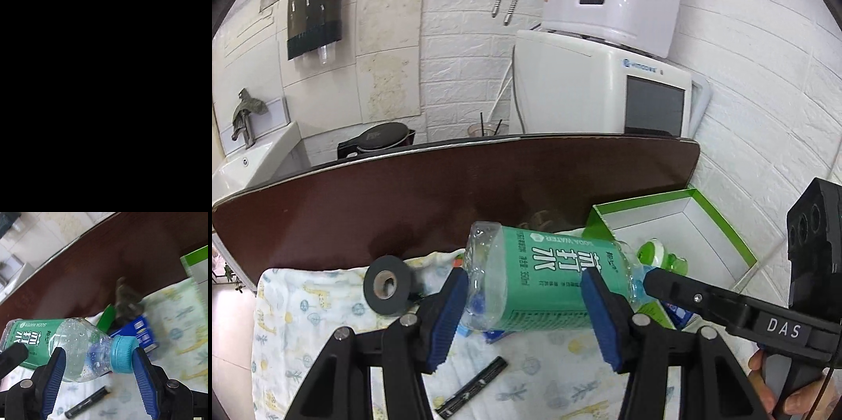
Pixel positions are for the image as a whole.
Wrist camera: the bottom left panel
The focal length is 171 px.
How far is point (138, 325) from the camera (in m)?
0.244
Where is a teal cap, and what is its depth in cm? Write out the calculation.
Pixel: (123, 353)
Opposite edges: (119, 373), (126, 336)
Span in pixels = √((126 − 119)² + (373 − 336)²) = 38 px
True span ≈ 2.7 cm
Distance from the camera = focal length × true span / span in pixels = 171 × 2.7 / 38 = 12.2 cm
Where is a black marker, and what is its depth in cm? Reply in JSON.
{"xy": [86, 405], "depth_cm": 24.0}
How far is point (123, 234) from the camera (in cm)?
21.2
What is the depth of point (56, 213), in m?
0.662
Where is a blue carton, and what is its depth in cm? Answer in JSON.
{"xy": [141, 331], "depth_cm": 23.4}
